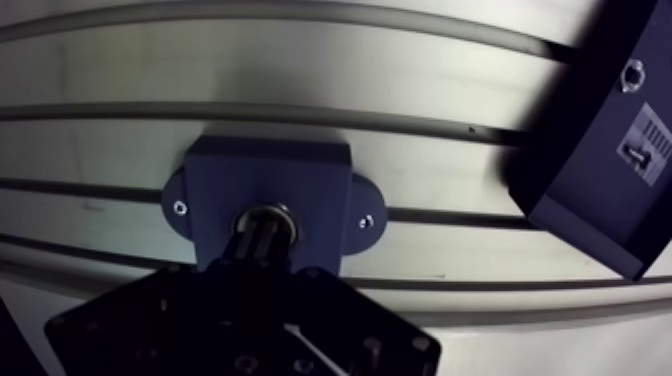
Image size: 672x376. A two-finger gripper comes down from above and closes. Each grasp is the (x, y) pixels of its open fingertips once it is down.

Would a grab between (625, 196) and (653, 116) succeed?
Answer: Yes

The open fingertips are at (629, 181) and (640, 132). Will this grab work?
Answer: Yes

